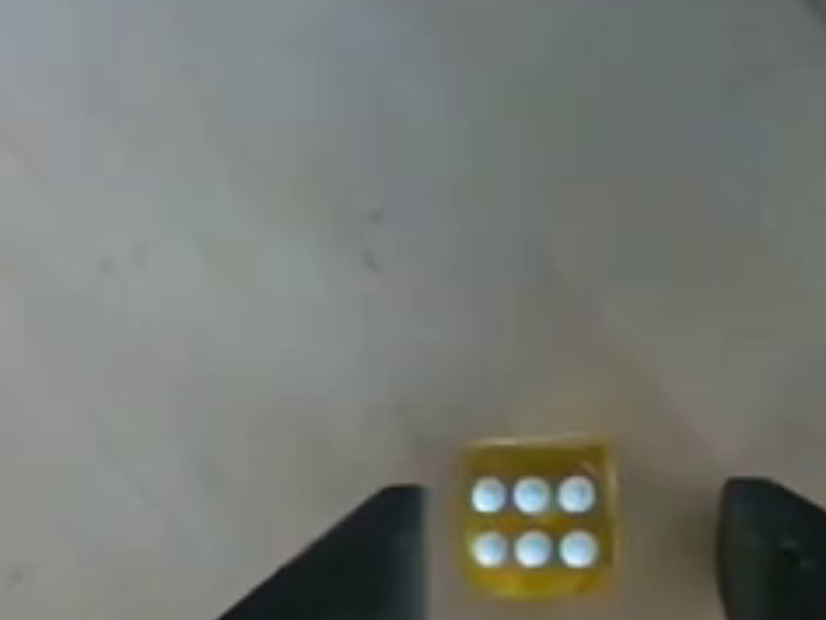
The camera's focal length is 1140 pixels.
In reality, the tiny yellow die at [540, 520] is 1.4 cm wide.
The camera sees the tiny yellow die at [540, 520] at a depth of 10.5 cm.
